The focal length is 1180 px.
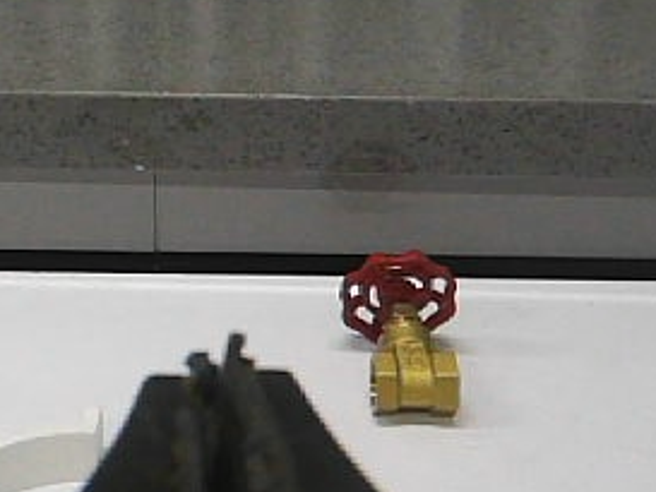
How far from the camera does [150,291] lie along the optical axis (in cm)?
58.6

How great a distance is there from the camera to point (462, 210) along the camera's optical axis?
0.613m

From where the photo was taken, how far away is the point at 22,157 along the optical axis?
0.572m

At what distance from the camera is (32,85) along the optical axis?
565 mm

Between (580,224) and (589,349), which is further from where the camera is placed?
(580,224)

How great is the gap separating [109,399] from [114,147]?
137 mm

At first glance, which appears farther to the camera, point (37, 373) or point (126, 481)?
point (37, 373)

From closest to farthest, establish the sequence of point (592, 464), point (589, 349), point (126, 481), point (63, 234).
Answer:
point (126, 481) → point (592, 464) → point (589, 349) → point (63, 234)

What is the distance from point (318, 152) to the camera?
22.87 inches

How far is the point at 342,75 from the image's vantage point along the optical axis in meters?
0.602

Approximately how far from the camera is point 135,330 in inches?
21.67

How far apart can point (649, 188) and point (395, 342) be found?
0.176 meters

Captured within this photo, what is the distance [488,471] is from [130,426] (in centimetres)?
37.1

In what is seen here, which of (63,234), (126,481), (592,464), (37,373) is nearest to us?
(126,481)

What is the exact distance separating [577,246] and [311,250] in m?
0.137

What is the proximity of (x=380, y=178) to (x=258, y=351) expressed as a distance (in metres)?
0.113

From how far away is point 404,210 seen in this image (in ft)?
2.002

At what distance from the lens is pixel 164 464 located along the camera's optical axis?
3.97 inches

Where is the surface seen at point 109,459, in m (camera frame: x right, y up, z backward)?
(-0.019, -0.019, -0.103)

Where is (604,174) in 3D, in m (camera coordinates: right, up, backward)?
(0.134, 0.036, -0.594)

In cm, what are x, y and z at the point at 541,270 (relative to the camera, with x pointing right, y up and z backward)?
(11.0, -1.2, -63.0)

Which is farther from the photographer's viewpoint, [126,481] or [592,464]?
[592,464]

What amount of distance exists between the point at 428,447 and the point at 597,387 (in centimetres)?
9.1
